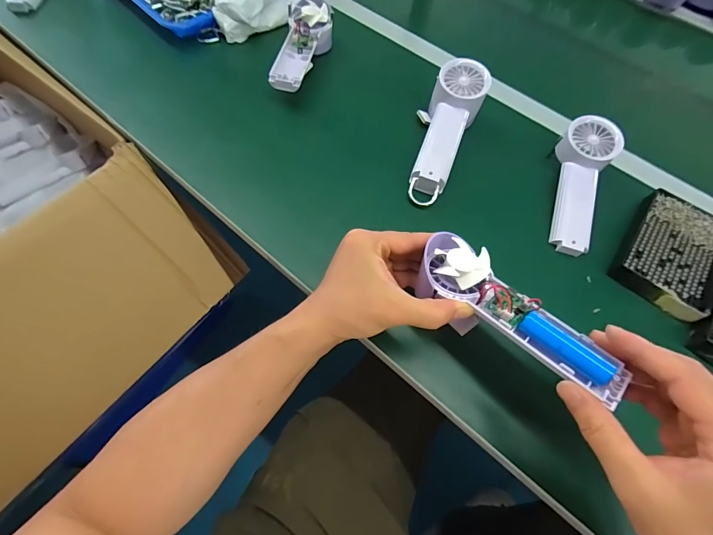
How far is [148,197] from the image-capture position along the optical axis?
17.88 inches

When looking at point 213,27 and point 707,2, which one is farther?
point 707,2

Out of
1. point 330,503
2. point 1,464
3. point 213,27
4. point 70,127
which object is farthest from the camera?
point 70,127

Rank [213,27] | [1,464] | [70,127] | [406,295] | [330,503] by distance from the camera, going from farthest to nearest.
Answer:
[70,127] → [213,27] → [1,464] → [330,503] → [406,295]

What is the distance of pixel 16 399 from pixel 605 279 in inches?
27.36

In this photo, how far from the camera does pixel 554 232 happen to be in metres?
0.42

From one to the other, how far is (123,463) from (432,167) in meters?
0.41

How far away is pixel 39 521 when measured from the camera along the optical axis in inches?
10.68

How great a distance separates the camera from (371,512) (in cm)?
40.7

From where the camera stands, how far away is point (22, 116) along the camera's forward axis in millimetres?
651

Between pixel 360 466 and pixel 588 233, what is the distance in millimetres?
369

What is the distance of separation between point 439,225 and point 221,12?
434 mm

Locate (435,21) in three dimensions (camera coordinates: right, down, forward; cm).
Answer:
(21.3, -67.2, 100.2)

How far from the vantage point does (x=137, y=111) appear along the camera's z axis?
46.5 cm

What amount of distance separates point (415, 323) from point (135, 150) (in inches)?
16.23

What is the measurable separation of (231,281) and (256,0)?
41.3 centimetres

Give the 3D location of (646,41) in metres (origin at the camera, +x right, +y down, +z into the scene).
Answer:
(0.587, -0.457, 0.754)

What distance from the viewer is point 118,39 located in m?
0.54

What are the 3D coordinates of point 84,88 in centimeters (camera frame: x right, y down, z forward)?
(-35.6, -23.5, 47.1)

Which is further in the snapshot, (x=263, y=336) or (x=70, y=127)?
(x=70, y=127)

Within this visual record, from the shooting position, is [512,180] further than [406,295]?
Yes

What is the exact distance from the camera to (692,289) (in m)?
0.39

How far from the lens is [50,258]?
389mm
